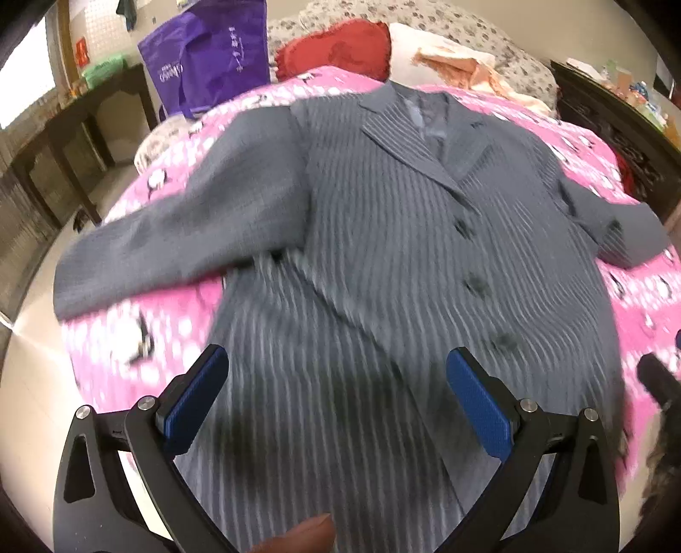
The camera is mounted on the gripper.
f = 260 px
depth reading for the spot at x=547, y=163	27.1 centimeters
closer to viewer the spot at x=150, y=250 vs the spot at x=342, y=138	the spot at x=150, y=250
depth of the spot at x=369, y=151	30.1 centimeters
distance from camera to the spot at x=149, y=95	107.6 centimeters
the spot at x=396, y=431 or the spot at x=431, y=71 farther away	the spot at x=431, y=71
